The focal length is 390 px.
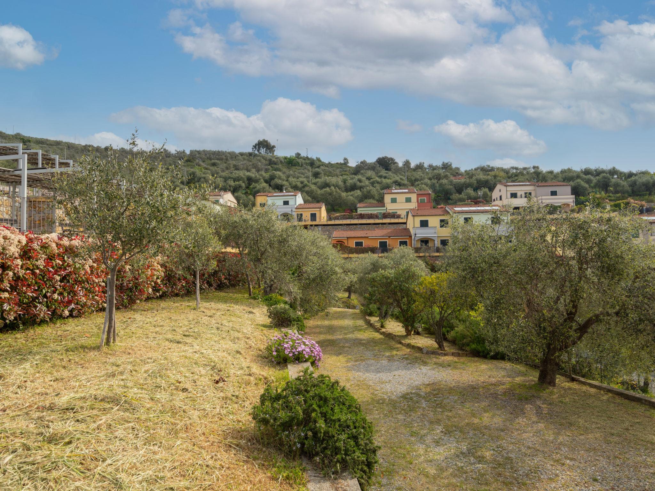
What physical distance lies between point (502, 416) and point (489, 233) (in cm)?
498

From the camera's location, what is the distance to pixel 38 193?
74.1ft

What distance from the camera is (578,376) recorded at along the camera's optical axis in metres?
11.6

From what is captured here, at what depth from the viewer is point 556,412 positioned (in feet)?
28.2

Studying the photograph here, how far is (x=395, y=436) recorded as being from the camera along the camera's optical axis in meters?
7.55

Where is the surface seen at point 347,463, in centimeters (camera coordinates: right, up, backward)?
(27, -295, -533)

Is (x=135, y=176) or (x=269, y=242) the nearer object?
(x=135, y=176)

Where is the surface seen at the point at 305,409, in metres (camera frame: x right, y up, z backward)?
(-0.33, -2.44, -5.85)

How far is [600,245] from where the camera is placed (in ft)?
27.2

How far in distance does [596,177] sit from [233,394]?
304 ft

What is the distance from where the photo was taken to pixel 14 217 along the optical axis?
16719 mm

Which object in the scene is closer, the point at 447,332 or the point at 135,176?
the point at 135,176

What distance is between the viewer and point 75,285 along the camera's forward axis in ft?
35.8

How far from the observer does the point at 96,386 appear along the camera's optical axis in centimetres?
612

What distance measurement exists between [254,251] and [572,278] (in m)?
14.7

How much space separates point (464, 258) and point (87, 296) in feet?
35.8

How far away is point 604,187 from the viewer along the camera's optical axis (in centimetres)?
7506

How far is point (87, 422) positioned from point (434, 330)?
13.6 metres

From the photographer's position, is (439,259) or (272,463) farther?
(439,259)

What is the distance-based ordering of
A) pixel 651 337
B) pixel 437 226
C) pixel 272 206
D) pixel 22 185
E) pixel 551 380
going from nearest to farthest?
pixel 651 337 → pixel 551 380 → pixel 22 185 → pixel 272 206 → pixel 437 226

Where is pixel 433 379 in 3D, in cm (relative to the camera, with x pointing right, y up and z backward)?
(306, -388, -1141)

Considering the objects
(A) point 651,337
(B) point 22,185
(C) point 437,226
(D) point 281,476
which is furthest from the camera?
(C) point 437,226

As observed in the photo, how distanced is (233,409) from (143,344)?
333cm
